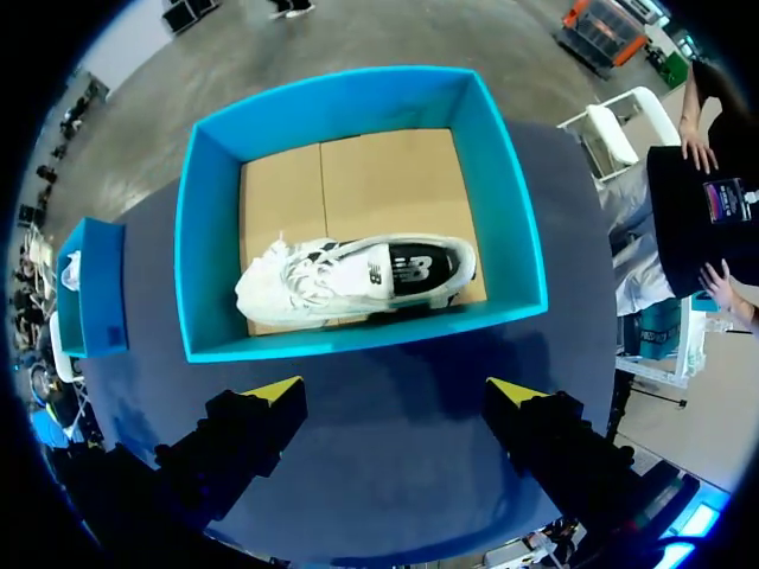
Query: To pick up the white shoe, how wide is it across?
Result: 0.075 meters
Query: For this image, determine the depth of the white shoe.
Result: 0.236 meters
